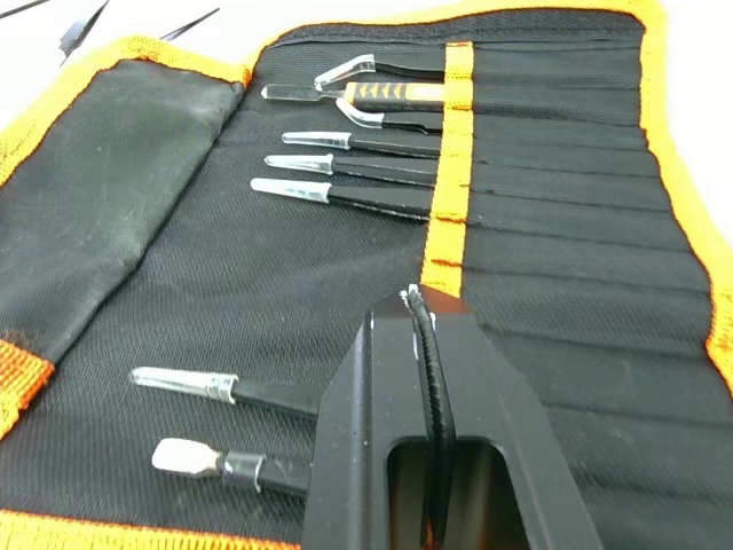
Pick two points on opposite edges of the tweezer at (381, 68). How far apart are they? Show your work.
True span ≈ 4.7 cm
Opposite edges: (322, 73), (443, 63)
Span in the image = √((443 − 322)² + (73 − 63)²) = 121 px
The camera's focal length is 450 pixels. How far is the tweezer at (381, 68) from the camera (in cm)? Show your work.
Depth = focal length × true span ÷ span in the image = 450 × 4.7 ÷ 121 = 17.5 cm
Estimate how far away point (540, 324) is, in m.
0.10
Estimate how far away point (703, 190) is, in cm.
13.5
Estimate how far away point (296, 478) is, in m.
0.09
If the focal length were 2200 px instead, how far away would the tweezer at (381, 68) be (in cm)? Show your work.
Depth = focal length × true span ÷ span in the image = 2200 × 4.7 ÷ 121 = 85.5 cm
